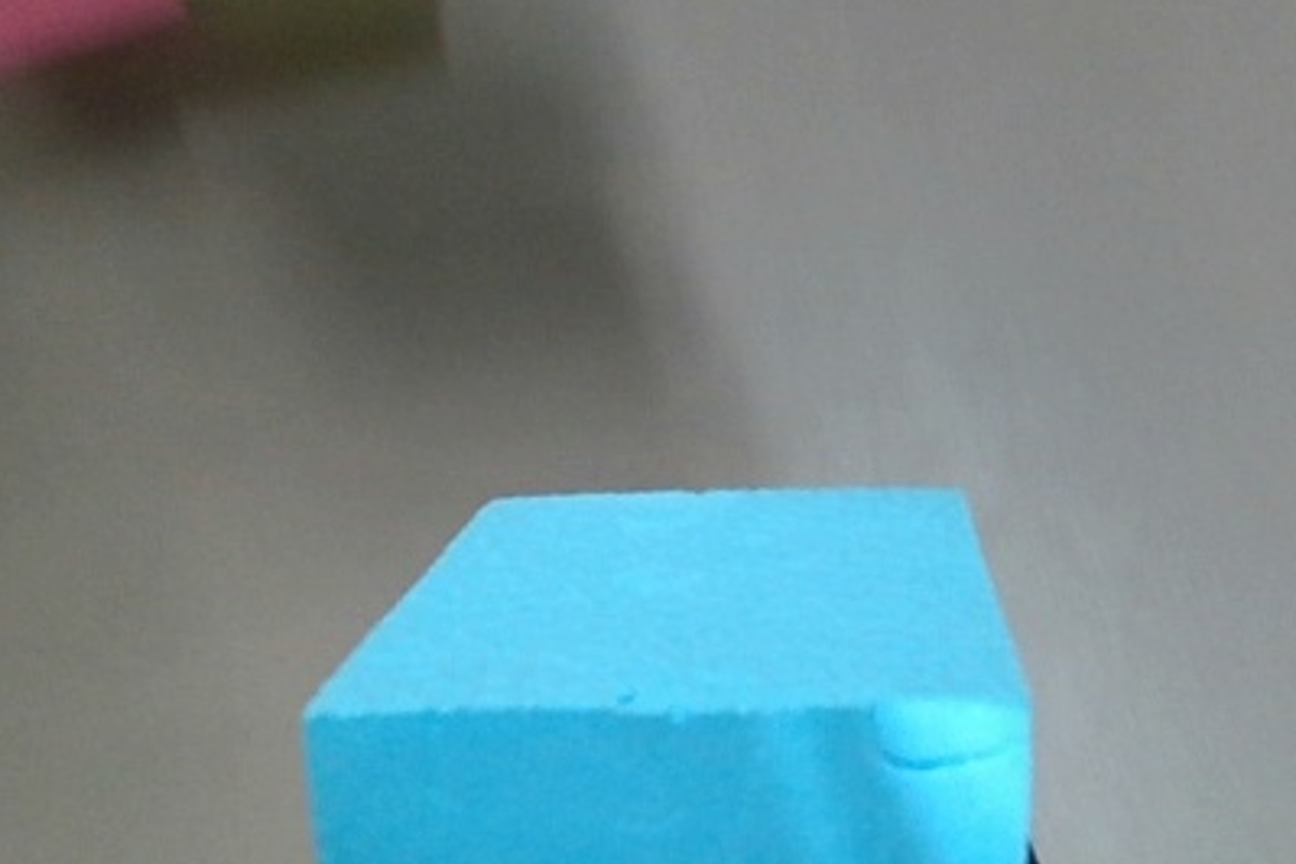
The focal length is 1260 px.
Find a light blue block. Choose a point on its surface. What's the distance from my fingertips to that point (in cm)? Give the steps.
Where the fingertips would meet: at (724, 804), depth: about 16.4 cm
Light blue block: at (673, 764), depth: about 10.1 cm
Ahead = object depth - fingertip depth = 10.1 - 16.4 = -6.3 cm
Right of the fingertips: about 0.0 cm
Down from the fingertips: about -2.6 cm
Distance = sqrt(ahead^2 + right^2 + down^2) = sqrt((-6.3)^2 + 0.0^2 + (-2.6)^2) = 6.8 cm
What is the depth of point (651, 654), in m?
0.111
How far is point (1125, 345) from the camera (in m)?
0.324
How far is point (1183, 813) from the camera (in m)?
0.330
